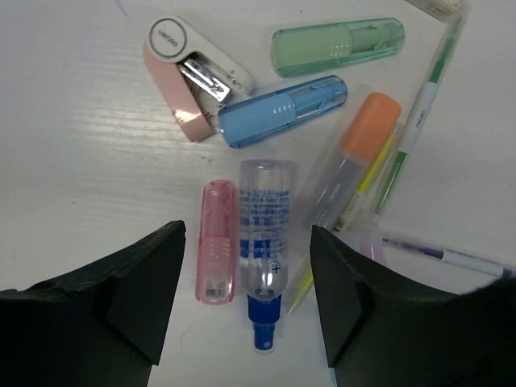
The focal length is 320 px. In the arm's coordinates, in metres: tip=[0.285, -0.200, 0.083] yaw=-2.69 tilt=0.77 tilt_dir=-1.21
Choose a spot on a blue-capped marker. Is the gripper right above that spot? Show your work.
Blue-capped marker: at (247, 121)
Spot straight below the gripper: (241, 214)
Gap right in the image ≈ 0.003 m
Gap up in the image ≈ 0.057 m
Image right, in the arm's axes = (cos(yaw), sin(yaw)) = (cos(-2.69), sin(-2.69)) = (-0.900, -0.436)
Image up, in the arm's axes = (-sin(yaw), cos(yaw)) = (0.436, -0.900)
Move = gap right · image right + gap up · image up = 0.003 · (-0.900, -0.436) + 0.057 · (0.436, -0.900) = (0.022, -0.053) m
Goal = tip + move = (0.285, -0.200) + (0.022, -0.053) = (0.307, -0.253) m
Distance to move = √(0.022² + (-0.053)²) = 0.057 m
Lined up (within 0.02 m)? 0.057 ≥ 0.02, so no
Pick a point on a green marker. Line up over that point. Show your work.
Green marker: at (423, 102)
Spot straight below the gripper: (241, 214)
Gap right in the image ≈ 0.123 m
Gap up in the image ≈ 0.073 m
Image right, in the arm's axes = (cos(yaw), sin(yaw)) = (cos(-2.69), sin(-2.69)) = (-0.900, -0.436)
Image up, in the arm's axes = (-sin(yaw), cos(yaw)) = (0.436, -0.900)
Move = gap right · image right + gap up · image up = 0.123 · (-0.900, -0.436) + 0.073 · (0.436, -0.900) = (-0.079, -0.119) m
Goal = tip + move = (0.285, -0.200) + (-0.079, -0.119) = (0.206, -0.319) m
Distance to move = √((-0.079)² + (-0.119)²) = 0.143 m
Lined up before moving (within 0.02 m)? 0.143 ≥ 0.02, so no
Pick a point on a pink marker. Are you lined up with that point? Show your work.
Pink marker: at (218, 235)
Spot straight below the gripper: (241, 214)
Gap right in the image ≈ -0.015 m
Gap up in the image ≈ -0.016 m
Image right, in the arm's axes = (cos(yaw), sin(yaw)) = (cos(-2.69), sin(-2.69)) = (-0.900, -0.436)
Image up, in the arm's axes = (-sin(yaw), cos(yaw)) = (0.436, -0.900)
Move = gap right · image right + gap up · image up = -0.015 · (-0.900, -0.436) + (-0.016) · (0.436, -0.900) = (0.007, 0.021) m
Goal = tip + move = (0.285, -0.200) + (0.007, 0.021) = (0.292, -0.179) m
Distance to move = √(0.007² + 0.021²) = 0.022 m
Lined up (within 0.02 m)? 0.022 ≥ 0.02, so no
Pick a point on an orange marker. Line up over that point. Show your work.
Orange marker: at (373, 125)
Spot straight below the gripper: (241, 214)
Gap right in the image ≈ 0.083 m
Gap up in the image ≈ 0.056 m
Image right, in the arm's axes = (cos(yaw), sin(yaw)) = (cos(-2.69), sin(-2.69)) = (-0.900, -0.436)
Image up, in the arm's axes = (-sin(yaw), cos(yaw)) = (0.436, -0.900)
Move = gap right · image right + gap up · image up = 0.083 · (-0.900, -0.436) + 0.056 · (0.436, -0.900) = (-0.050, -0.087) m
Goal = tip + move = (0.285, -0.200) + (-0.050, -0.087) = (0.235, -0.287) m
Distance to move = √((-0.050)² + (-0.087)²) = 0.100 m
Lined up before moving (within 0.02 m)? 0.100 ≥ 0.02, so no
